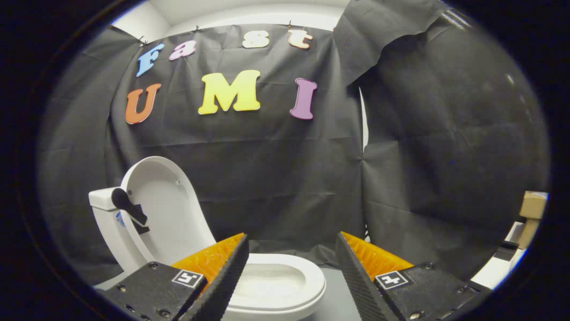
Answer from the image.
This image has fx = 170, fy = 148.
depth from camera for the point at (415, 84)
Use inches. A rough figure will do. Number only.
18
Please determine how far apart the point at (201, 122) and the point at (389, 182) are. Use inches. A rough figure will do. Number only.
45
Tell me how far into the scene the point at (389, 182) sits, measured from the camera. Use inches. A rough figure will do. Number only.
27
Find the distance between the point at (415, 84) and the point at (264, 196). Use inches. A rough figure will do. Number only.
42
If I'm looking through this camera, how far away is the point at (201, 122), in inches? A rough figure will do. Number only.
39
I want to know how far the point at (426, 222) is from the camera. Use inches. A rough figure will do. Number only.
18
